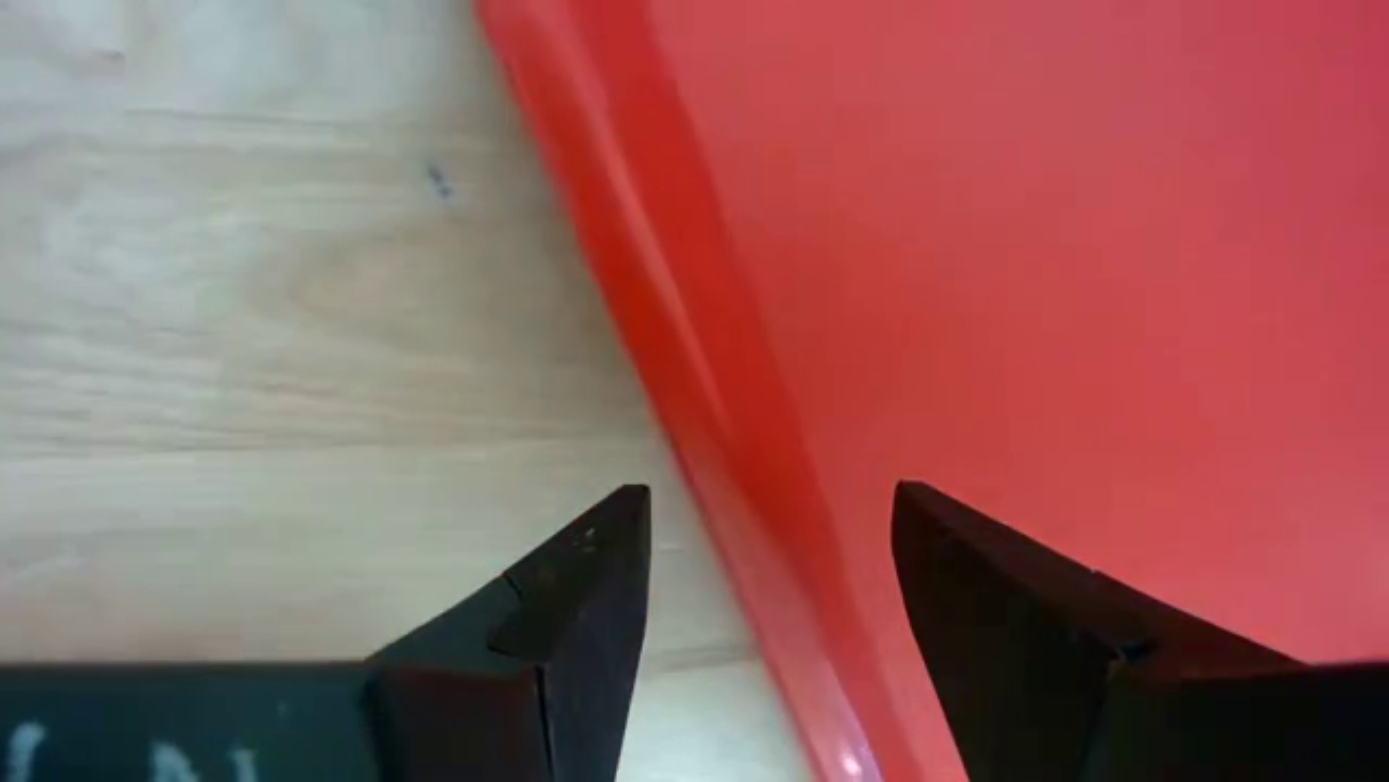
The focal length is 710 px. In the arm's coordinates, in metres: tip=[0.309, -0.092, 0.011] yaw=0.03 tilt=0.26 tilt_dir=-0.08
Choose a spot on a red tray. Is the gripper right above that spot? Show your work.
Red tray: at (986, 226)
Going straight down, the gripper lands at: (727, 463)
Error right in the picture ~ 0.046 m
Error up in the picture ~ 0.041 m
Picture right, in the arm's axes = (cos(yaw), sin(yaw)) = (cos(0.03), sin(0.03)) = (1.000, 0.030)
Picture up, in the arm's axes = (-sin(yaw), cos(yaw)) = (-0.030, 1.000)
Move = error right * picture right + error up * picture up = 0.046 * (1.000, 0.030) + 0.041 * (-0.030, 1.000) = (0.045, 0.042) m
Goal = tip + move = (0.309, -0.092) + (0.045, 0.042) = (0.354, -0.050) m
Length of the move = sqrt(0.045**2 + 0.042**2) = 0.062 m
Lined up (within 0.02 m)? 0.062 >= 0.02, so no
